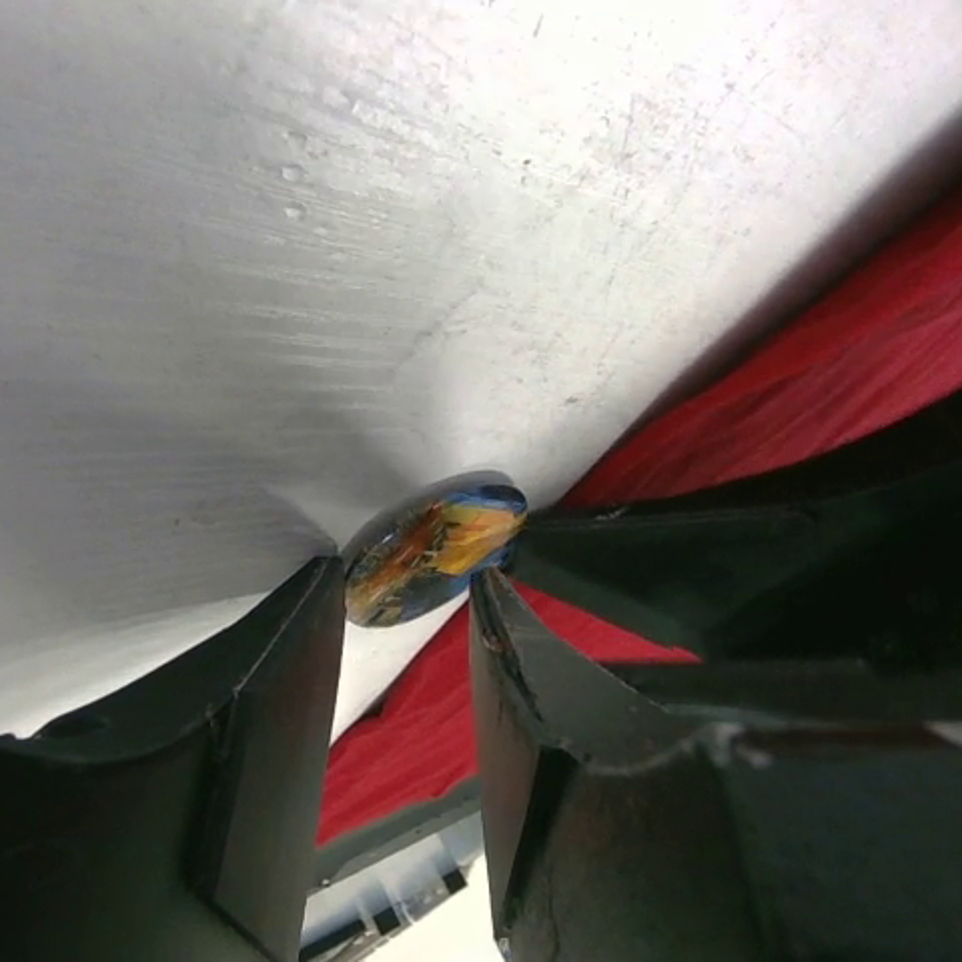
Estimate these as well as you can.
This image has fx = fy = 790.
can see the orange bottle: N
